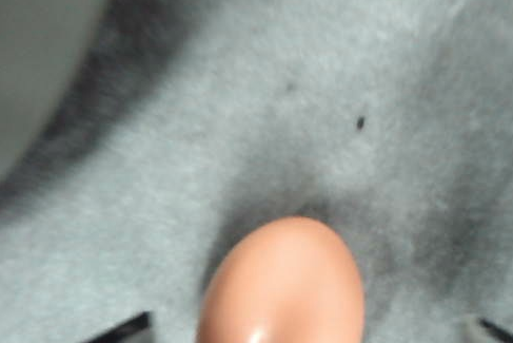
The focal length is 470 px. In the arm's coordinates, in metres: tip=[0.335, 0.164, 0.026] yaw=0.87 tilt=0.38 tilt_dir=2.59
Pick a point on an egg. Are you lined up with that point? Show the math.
Egg: pixel (281, 326)
Spot straight below the gripper: (309, 323)
Gap right in the picture ≈ -0.005 m
Gap up in the picture ≈ 0.003 m
Picture right, in the arm's axes = (cos(yaw), sin(yaw)) = (cos(0.87), sin(0.87)) = (0.645, 0.764)
Picture up, in the arm's axes = (-sin(yaw), cos(yaw)) = (-0.764, 0.645)
Move = gap right * picture right + gap up * picture up = -0.005 * (0.645, 0.764) + 0.003 * (-0.764, 0.645) = (-0.006, -0.002) m
Goal = tip + move = (0.335, 0.164) + (-0.006, -0.002) = (0.329, 0.162) m
Distance to move = sqrt((-0.006)^2 + (-0.002)^2) = 0.006 m
Lined up (within 0.02 m)? 0.006 < 0.02, so yes
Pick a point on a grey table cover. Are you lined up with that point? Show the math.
Grey table cover: pixel (470, 138)
Spot straight below the gripper: (309, 323)
Gap right in the picture ≈ 0.048 m
Gap up in the picture ≈ 0.055 m
Picture right, in the arm's axes = (cos(yaw), sin(yaw)) = (cos(0.87), sin(0.87)) = (0.645, 0.764)
Picture up, in the arm's axes = (-sin(yaw), cos(yaw)) = (-0.764, 0.645)
Move = gap right * picture right + gap up * picture up = 0.048 * (0.645, 0.764) + 0.055 * (-0.764, 0.645) = (-0.011, 0.072) m
Goal = tip + move = (0.335, 0.164) + (-0.011, 0.072) = (0.324, 0.236) m
Distance to move = sqrt((-0.011)^2 + 0.072^2) = 0.073 m
Lined up (within 0.02 m)? 0.073 >= 0.02, so no
